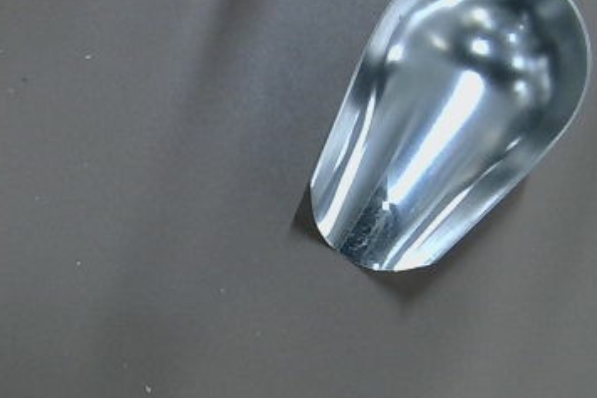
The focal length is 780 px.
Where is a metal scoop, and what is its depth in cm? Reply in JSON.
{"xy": [470, 79], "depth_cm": 36.3}
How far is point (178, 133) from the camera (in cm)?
38.3
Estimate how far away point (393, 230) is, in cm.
35.9
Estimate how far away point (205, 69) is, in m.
0.39
